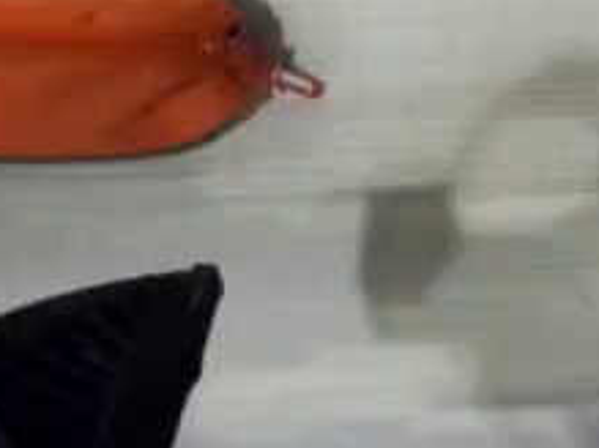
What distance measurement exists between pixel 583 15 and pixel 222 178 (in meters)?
0.167

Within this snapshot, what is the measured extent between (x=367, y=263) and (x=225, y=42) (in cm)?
11.0

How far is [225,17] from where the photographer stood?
0.391 metres

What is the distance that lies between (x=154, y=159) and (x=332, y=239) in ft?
0.275

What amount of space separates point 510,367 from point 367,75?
0.138 meters

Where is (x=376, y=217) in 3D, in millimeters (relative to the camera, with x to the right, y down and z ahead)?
(33, -3, 424)

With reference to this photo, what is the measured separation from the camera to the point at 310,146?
0.428 meters

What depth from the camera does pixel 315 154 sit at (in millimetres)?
428

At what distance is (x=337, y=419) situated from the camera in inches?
17.04

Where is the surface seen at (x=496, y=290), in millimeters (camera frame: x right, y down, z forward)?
(83, 28, 416)

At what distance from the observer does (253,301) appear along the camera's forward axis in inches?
17.20

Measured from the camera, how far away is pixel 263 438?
44.0 centimetres

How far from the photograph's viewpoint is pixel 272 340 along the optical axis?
0.436 metres

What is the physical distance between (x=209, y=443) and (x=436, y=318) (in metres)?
0.113

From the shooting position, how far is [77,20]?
37.7 cm

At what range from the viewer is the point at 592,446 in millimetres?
412

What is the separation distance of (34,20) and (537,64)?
19.6 cm

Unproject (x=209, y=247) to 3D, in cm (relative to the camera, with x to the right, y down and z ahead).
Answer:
(-3.8, 1.0, 43.9)
